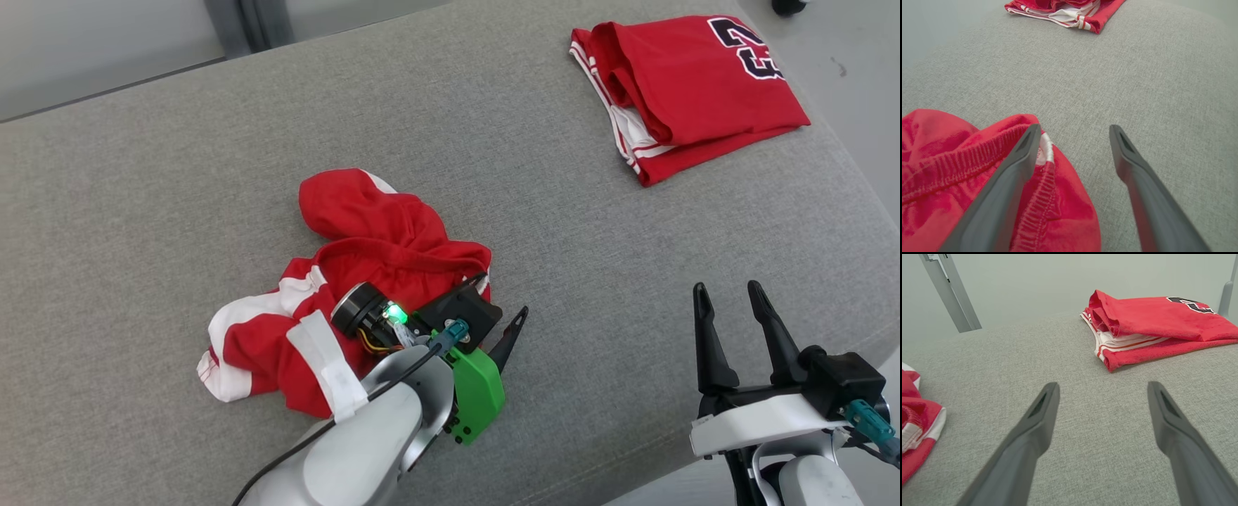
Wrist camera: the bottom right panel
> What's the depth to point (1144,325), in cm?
26.8 cm
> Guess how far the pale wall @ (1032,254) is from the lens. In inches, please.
25.6 in
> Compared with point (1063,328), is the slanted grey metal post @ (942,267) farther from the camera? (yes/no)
yes
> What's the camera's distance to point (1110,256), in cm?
68.3 cm
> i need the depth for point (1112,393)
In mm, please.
244 mm
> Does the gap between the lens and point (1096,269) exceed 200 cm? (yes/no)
no
